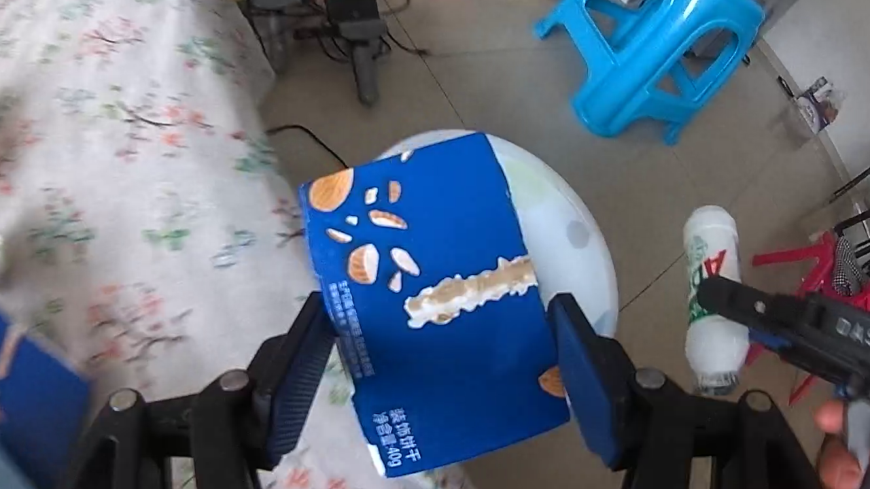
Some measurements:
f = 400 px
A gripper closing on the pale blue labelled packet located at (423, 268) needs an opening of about 2.2 in.
